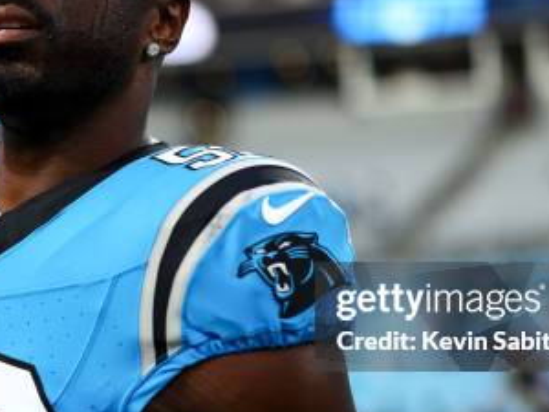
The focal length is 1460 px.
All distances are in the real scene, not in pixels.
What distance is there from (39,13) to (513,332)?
0.72 metres

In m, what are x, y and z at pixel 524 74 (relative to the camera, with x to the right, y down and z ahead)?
(4.10, -2.16, 24.19)

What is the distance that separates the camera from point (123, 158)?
1943 mm

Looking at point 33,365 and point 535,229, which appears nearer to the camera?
point 33,365

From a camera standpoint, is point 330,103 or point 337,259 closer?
point 337,259

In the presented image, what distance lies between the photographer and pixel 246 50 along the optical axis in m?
25.5

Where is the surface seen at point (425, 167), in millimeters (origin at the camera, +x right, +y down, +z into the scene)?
(2407, -614, 23458)

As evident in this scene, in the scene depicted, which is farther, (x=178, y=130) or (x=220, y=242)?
(x=178, y=130)

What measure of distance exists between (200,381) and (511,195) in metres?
20.5

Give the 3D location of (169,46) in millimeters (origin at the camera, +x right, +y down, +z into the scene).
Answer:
(-148, -224, 2048)

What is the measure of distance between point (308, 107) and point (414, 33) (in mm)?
2734

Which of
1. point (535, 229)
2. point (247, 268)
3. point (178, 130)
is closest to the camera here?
point (247, 268)

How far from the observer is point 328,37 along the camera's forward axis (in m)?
24.9

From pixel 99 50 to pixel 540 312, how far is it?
0.66 metres

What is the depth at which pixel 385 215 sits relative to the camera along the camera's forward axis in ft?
74.3

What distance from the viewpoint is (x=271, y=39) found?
2509 centimetres

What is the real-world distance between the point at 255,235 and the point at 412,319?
0.81 feet

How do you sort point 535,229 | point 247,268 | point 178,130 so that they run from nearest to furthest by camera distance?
point 247,268 → point 535,229 → point 178,130

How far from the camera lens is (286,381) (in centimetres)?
167

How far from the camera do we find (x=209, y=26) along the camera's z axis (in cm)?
2534

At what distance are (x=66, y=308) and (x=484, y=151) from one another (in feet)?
71.3

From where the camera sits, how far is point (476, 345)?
1849mm

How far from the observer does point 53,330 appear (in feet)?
5.67
